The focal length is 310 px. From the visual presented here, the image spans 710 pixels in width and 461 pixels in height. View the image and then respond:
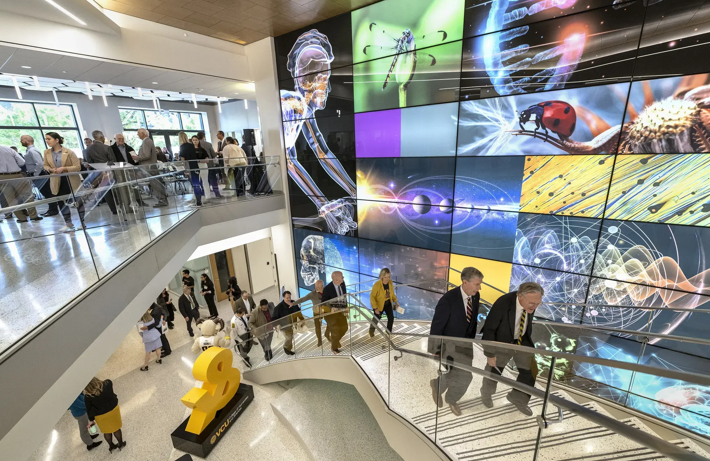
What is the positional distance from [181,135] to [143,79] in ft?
8.04

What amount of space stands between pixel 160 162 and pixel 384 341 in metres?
6.99

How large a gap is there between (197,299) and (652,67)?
14406mm

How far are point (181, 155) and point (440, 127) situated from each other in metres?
6.47

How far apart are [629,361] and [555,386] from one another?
161 inches

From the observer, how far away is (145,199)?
17.0 ft

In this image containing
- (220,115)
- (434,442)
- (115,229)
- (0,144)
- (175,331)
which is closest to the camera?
(434,442)

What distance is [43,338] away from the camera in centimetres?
250

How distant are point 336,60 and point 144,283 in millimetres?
6537

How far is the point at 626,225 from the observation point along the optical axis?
4941mm

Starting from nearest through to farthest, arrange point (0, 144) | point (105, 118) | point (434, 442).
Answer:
point (434, 442), point (0, 144), point (105, 118)

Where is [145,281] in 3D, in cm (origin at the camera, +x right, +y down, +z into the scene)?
(-311, 75, 454)

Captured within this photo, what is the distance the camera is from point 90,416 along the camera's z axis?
5.08 m

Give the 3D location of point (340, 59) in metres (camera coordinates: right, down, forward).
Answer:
(-0.37, -4.21, 7.74)

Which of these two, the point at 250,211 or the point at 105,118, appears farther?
the point at 105,118

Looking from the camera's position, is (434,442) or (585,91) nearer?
(434,442)

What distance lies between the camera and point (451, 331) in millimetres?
3263

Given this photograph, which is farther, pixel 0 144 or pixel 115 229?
pixel 0 144

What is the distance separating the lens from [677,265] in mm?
4619

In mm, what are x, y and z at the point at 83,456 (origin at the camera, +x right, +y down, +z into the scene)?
(-4724, 3926, 5233)

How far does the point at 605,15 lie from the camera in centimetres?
467

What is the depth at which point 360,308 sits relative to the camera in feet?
15.9

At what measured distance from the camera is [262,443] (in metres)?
5.57
